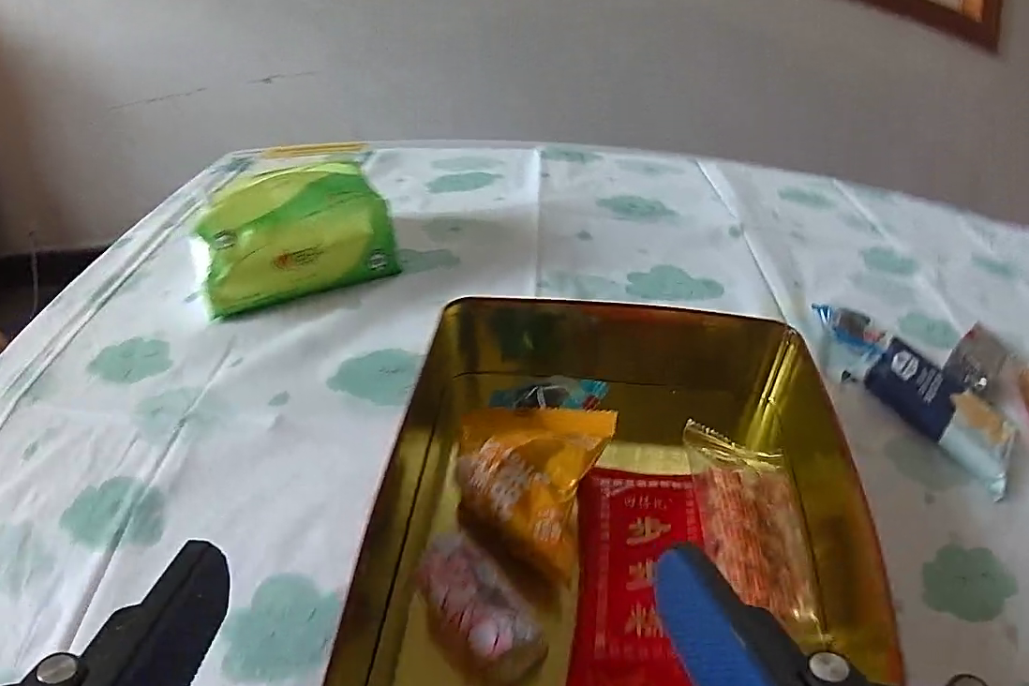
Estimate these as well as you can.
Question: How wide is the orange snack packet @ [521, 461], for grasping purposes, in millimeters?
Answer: 45 millimeters

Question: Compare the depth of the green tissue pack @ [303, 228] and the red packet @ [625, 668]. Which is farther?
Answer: The green tissue pack

